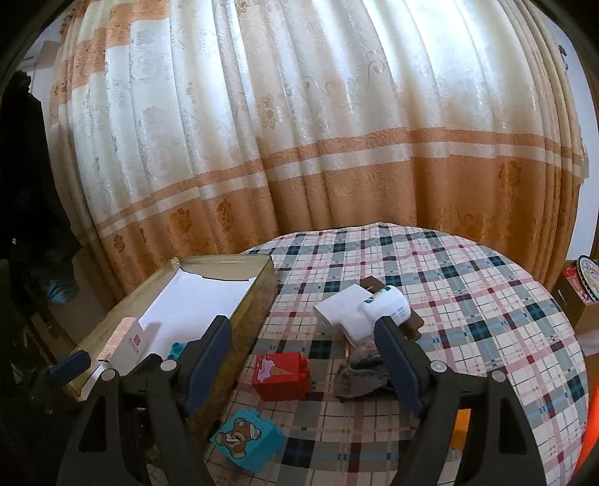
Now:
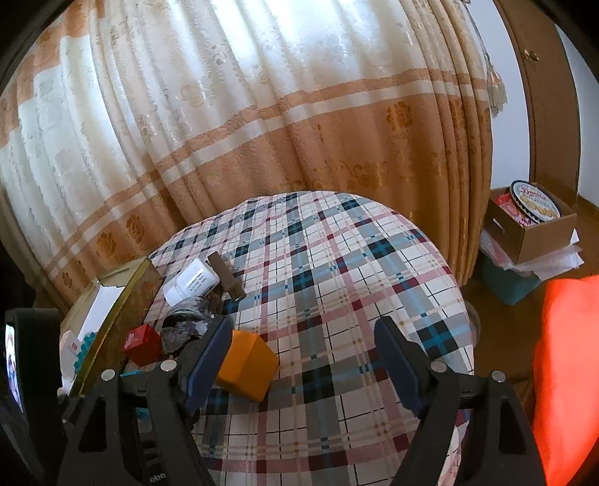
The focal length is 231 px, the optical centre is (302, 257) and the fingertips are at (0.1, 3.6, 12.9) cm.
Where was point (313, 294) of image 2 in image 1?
[493, 346]
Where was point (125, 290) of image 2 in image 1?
[249, 294]
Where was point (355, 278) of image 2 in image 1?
[524, 335]
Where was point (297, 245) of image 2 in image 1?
[459, 291]
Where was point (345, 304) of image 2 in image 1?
[522, 357]
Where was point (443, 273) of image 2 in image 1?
[574, 340]
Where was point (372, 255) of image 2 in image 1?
[531, 317]
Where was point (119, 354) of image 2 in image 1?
[229, 379]
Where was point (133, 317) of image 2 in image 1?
[249, 330]
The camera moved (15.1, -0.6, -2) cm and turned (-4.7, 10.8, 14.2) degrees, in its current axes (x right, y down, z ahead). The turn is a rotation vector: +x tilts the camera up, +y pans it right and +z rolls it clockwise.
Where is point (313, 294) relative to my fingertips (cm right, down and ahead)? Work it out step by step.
Same point in image 1: (493, 346)
Lens distortion: too large to triangulate
Depth by eye ≈ 20.2 cm
Right of the camera = (x − centre x) × depth ÷ focal length = (313 − 302) × 20.2 ÷ 231 = 1.0 cm
Down from the camera = (y − centre y) × depth ÷ focal length = (294 − 257) × 20.2 ÷ 231 = 3.2 cm
Offset = (right, down, depth) − fingertips = (1.0, 3.2, 20.2) − (0.1, 3.6, 12.9) = (0.9, -0.4, 7.3) cm
Between the fingers? no
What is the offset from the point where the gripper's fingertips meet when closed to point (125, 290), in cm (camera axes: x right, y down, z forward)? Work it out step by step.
Same point in image 1: (249, 294)
Lens distortion: too large to triangulate
Depth by eye ≈ 24.4 cm
Right of the camera ≈ -24.0 cm
Down from the camera ≈ 4.5 cm
Offset = (right, down, depth) − fingertips = (-24.0, 4.5, 24.4) − (0.1, 3.6, 12.9) = (-24.1, 0.9, 11.5) cm
Between the fingers? no
